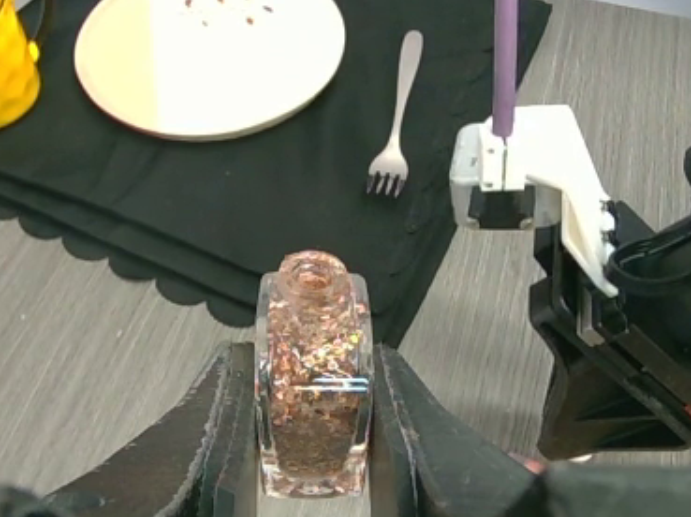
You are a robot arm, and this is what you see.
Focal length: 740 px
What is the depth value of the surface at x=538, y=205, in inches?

10.5 in.

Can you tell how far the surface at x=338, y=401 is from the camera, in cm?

11.6 cm.

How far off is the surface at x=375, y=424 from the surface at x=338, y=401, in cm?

0.7 cm.

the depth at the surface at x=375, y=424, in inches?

4.5 in.

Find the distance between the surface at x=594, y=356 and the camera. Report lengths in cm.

29.2 cm.

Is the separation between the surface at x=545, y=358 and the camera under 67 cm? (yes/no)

Yes.

